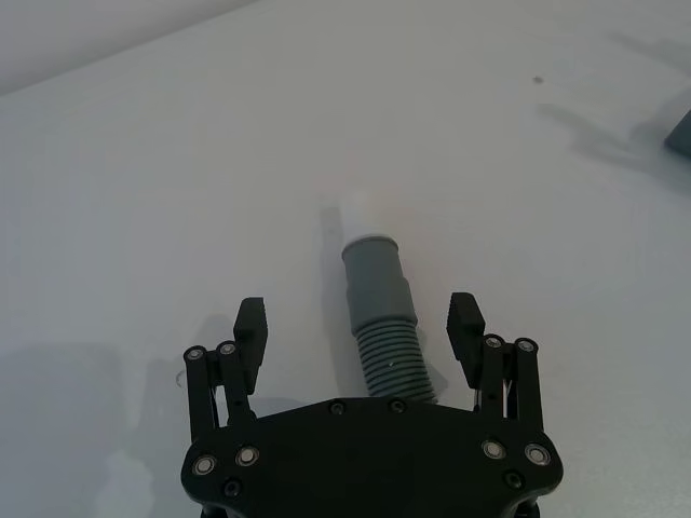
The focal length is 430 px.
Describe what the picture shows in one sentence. A black two-fingered gripper is poised over a grey ribbed tube with a white end lying on a plain white surface, with part of a dark object at the right edge.
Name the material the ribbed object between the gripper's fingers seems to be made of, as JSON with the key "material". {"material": "plastic"}
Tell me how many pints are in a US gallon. 8 pints
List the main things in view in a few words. Black gripper, grey ribbed tube with white tip, white surface, dark object at right edge
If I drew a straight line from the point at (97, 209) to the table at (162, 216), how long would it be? about 35 mm
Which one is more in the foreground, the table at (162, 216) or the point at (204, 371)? the point at (204, 371)
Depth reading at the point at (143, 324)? about 189 mm
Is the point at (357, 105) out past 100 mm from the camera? yes
